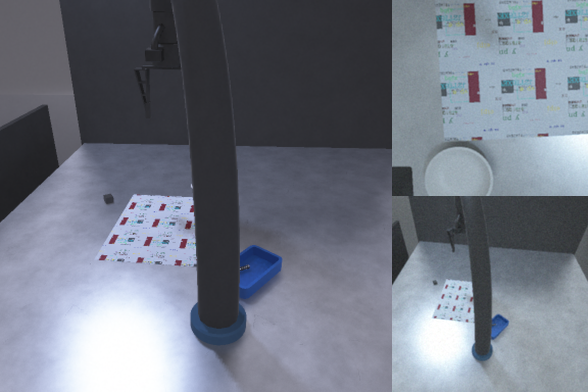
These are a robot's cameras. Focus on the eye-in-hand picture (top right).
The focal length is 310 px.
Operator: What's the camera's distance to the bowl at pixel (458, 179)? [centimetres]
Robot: around 38.1 centimetres
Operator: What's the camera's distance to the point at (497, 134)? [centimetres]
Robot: around 37.0 centimetres
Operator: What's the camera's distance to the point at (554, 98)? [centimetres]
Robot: around 35.5 centimetres
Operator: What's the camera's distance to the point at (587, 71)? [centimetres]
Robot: around 34.5 centimetres
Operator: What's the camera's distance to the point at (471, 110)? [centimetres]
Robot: around 37.0 centimetres
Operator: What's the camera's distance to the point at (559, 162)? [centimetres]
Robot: around 36.6 centimetres
